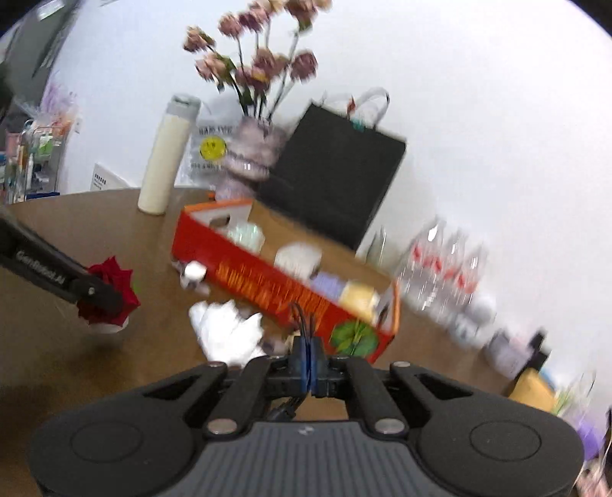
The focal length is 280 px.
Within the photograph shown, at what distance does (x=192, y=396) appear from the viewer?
0.216 ft

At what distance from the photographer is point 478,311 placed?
56.8 centimetres

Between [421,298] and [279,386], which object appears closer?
[279,386]

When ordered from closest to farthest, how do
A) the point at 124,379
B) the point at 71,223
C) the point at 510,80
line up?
1. the point at 124,379
2. the point at 71,223
3. the point at 510,80

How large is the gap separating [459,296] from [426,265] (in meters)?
0.11

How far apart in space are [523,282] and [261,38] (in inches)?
39.08

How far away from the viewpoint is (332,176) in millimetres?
578

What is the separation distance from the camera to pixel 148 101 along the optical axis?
2.699 ft

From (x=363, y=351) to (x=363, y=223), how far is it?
30.9 cm

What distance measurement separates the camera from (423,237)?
61.2cm

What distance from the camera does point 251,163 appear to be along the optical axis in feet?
2.05

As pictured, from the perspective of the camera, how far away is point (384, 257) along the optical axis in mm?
668

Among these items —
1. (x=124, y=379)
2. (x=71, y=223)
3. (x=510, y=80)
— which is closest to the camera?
(x=124, y=379)

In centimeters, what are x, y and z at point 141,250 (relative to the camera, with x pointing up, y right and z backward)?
(3.5, -23.7, -35.7)

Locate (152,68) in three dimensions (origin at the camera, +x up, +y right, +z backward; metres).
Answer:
(0.832, -0.626, -0.787)

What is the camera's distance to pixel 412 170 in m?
0.61

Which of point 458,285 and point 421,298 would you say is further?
point 421,298

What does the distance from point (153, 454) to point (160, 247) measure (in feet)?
1.32

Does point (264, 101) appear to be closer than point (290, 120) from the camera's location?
Yes

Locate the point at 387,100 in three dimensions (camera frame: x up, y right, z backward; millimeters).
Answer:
(425, 195, -578)

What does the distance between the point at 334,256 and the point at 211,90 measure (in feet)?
2.21

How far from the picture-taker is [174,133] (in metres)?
0.41

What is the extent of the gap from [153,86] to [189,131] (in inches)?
28.38
